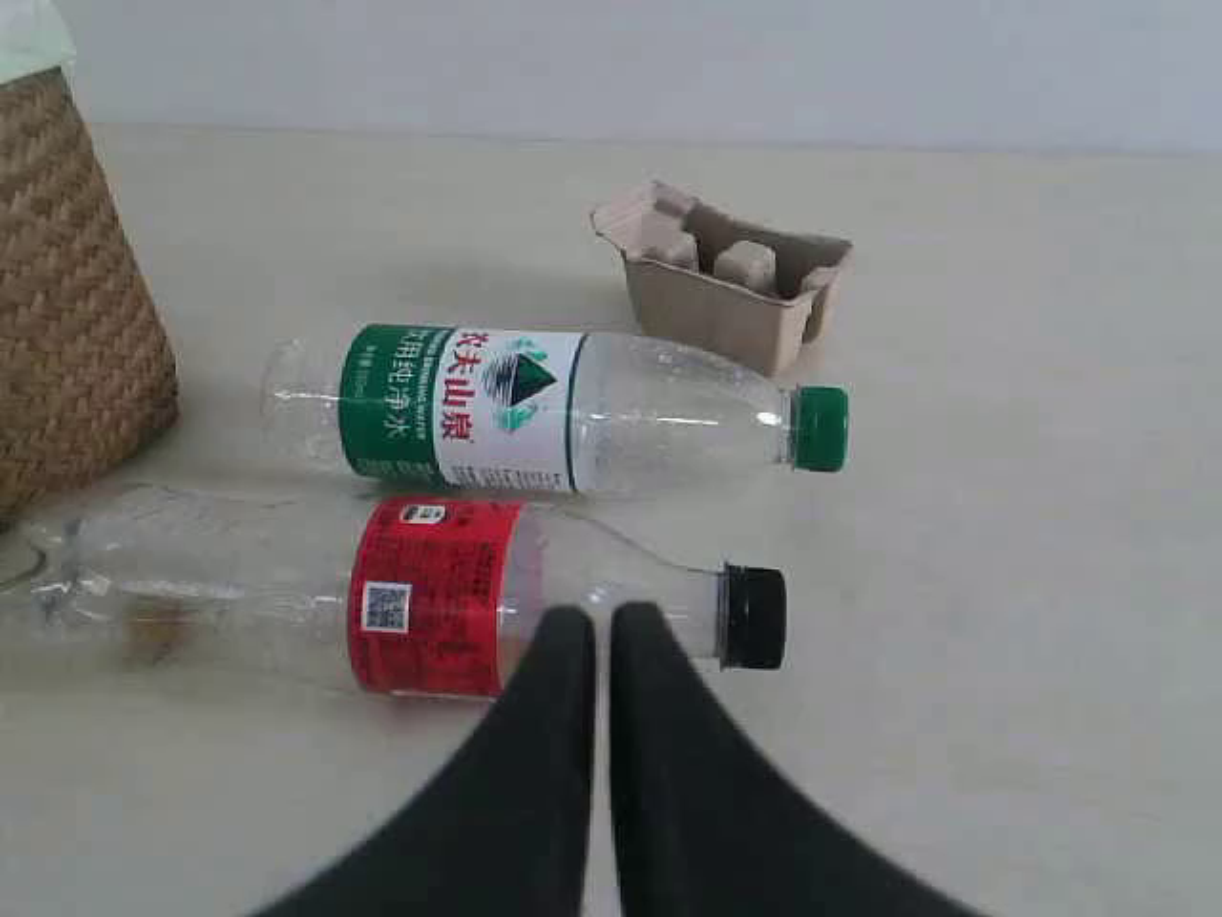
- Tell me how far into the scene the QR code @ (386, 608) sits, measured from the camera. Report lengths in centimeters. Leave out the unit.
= 28.0
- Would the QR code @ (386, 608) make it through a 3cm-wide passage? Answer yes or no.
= yes
